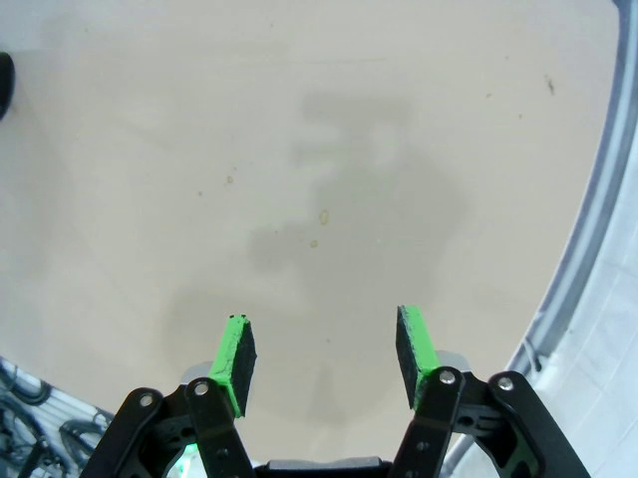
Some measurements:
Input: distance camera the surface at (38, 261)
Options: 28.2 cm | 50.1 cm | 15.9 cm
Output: 28.2 cm
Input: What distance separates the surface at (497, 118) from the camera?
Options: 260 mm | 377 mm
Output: 260 mm
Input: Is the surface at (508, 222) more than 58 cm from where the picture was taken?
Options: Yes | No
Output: No
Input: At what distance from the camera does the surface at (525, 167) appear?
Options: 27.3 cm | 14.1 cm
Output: 27.3 cm
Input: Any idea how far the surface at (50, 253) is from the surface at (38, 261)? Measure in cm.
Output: 2.2 cm
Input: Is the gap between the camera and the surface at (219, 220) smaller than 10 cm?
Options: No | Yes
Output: No
